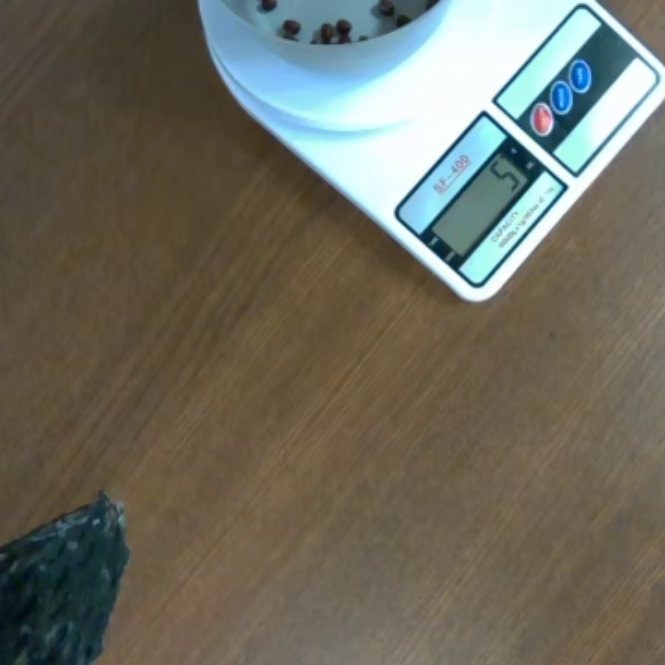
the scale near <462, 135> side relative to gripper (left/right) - Right.
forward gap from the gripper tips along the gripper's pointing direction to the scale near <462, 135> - 9.1in.
